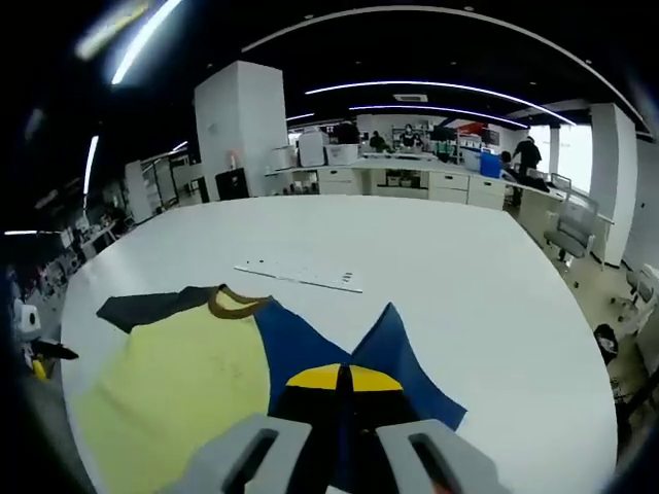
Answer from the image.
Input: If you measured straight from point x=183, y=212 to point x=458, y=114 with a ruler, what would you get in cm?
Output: 678
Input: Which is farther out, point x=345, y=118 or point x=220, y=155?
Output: point x=345, y=118
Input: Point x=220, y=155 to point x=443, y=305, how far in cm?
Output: 313
